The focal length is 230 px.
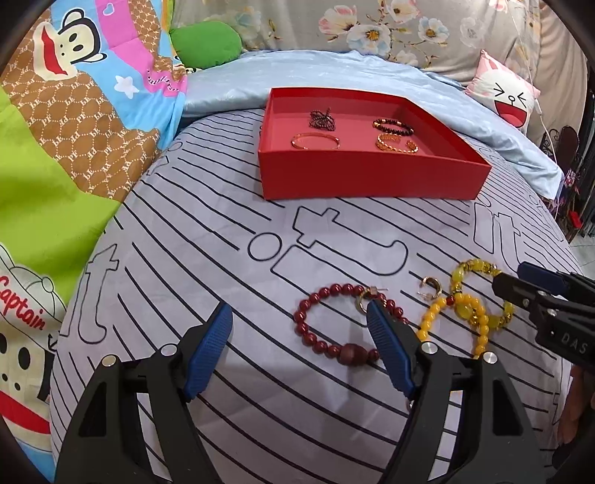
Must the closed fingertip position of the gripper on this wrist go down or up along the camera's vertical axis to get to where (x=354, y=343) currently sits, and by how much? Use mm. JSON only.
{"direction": "down", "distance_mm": 25}

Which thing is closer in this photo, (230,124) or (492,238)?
(492,238)

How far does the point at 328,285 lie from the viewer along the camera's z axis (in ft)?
0.487

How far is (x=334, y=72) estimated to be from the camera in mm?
494

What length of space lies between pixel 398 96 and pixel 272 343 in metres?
0.422

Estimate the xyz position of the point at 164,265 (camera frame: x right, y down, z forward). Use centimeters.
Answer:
(-10.2, 1.8, 15.5)

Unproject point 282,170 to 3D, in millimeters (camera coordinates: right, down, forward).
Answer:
(-12, -56, 174)

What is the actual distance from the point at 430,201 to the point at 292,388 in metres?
0.208

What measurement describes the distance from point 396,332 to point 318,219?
4.66 inches

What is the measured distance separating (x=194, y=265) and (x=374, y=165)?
6.35 inches

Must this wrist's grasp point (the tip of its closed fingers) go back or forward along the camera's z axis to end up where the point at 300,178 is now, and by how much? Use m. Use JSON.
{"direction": "forward", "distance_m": 0.051}

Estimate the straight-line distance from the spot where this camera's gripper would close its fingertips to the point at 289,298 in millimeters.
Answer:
13

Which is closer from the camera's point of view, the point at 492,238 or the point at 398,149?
the point at 492,238

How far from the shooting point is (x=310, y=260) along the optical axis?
6.33 inches

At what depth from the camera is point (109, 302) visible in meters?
0.129

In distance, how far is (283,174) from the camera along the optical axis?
178mm

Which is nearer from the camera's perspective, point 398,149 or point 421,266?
point 421,266

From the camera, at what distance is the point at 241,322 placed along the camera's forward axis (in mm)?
131

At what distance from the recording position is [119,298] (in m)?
0.133

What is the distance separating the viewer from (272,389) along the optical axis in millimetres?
107

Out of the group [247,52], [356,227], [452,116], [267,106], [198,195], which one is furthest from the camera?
[247,52]

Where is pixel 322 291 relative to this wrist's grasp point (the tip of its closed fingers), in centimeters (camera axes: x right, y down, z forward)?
(1.6, -0.3, 1.1)

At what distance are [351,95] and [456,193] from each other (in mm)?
245

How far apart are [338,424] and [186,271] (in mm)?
141

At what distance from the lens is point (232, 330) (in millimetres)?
128

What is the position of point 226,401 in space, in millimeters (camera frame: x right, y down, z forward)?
(-39, 88, 100)

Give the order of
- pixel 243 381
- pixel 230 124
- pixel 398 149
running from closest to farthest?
pixel 243 381 < pixel 398 149 < pixel 230 124
